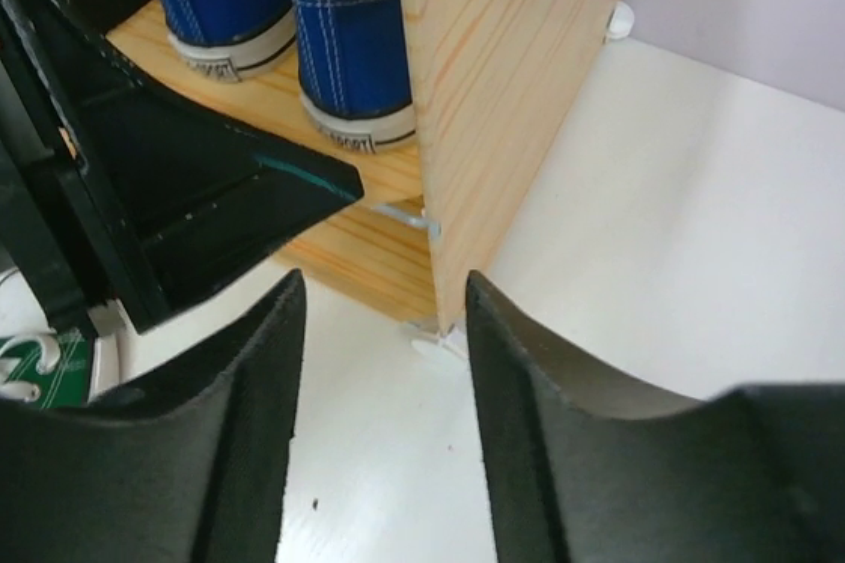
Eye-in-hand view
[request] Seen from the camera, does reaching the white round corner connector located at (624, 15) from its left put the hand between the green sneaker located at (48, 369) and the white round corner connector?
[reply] yes
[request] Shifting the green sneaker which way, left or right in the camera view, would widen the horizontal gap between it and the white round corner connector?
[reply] left
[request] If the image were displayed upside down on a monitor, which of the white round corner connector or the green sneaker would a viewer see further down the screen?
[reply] the white round corner connector
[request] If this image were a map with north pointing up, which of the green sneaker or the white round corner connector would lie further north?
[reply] the white round corner connector
